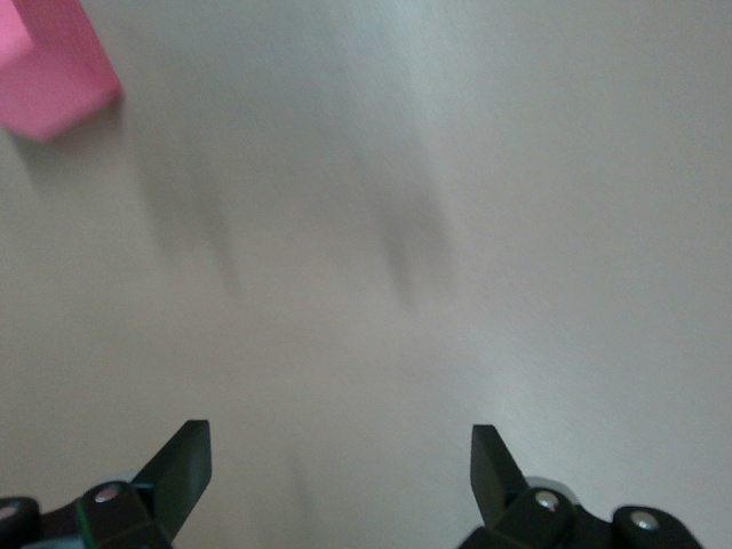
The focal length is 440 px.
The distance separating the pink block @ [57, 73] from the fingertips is 218 millimeters.
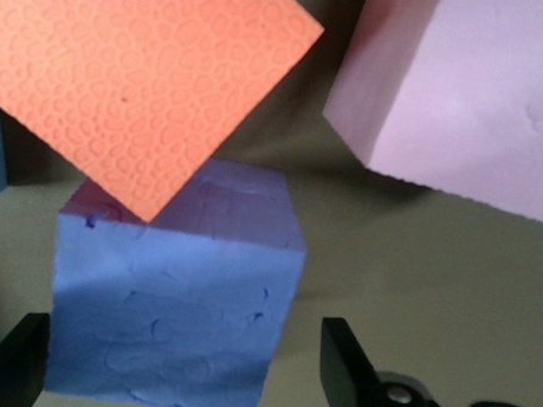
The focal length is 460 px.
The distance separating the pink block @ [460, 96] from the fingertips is 121 millimeters.
